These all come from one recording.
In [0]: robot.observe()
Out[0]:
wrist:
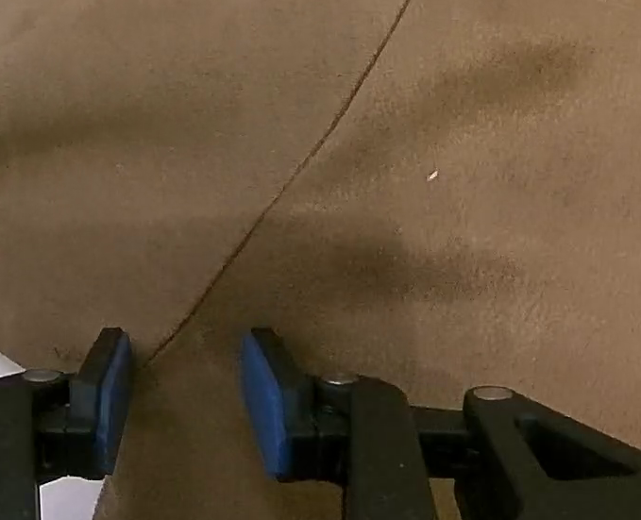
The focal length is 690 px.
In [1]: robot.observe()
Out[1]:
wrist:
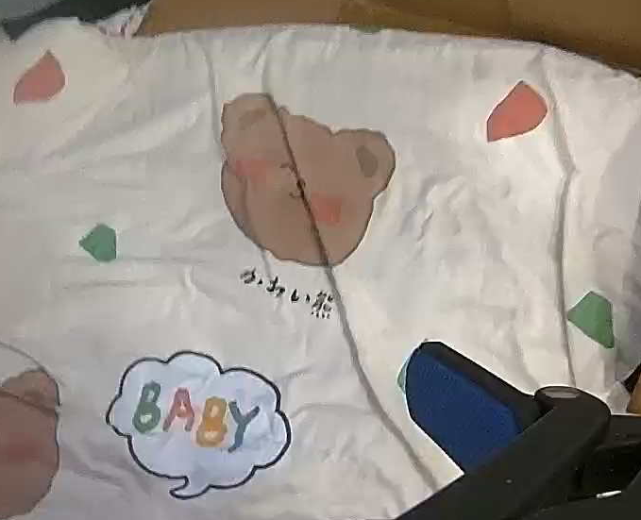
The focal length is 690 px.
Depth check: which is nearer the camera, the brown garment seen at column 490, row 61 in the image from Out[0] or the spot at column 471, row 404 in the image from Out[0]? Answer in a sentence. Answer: The brown garment seen at column 490, row 61 in the image from Out[0] and the spot at column 471, row 404 in the image from Out[0] differ in depth, and the closer of them is the spot at column 471, row 404 in the image from Out[0].
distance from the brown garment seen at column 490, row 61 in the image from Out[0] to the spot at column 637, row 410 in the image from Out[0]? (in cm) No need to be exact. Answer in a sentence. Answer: The real-world distance between the brown garment seen at column 490, row 61 in the image from Out[0] and the spot at column 637, row 410 in the image from Out[0] is approximately 8 centimeters.
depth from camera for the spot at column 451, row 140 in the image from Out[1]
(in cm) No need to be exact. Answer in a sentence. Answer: The depth at the spot at column 451, row 140 in the image from Out[1] is 70 centimeters.
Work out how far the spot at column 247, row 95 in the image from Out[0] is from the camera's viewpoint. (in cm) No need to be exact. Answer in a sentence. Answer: From the lens, the spot at column 247, row 95 in the image from Out[0] is about 17 centimeters away.
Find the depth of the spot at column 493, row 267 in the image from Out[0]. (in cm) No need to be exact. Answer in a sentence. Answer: The picture puts the spot at column 493, row 267 in the image from Out[0] at a depth of 14 centimeters.
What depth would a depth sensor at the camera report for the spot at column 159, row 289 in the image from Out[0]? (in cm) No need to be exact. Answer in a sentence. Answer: The z-distance from the camera to the spot at column 159, row 289 in the image from Out[0] is 16 centimeters.
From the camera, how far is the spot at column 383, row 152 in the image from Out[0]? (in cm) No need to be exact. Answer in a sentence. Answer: The spot at column 383, row 152 in the image from Out[0] appears at a camera distance of 16 centimeters.
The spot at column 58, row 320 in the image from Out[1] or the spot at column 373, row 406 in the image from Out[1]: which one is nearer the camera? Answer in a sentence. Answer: Of the spot at column 58, row 320 in the image from Out[1] and the spot at column 373, row 406 in the image from Out[1], the shallower in depth is the spot at column 373, row 406 in the image from Out[1].
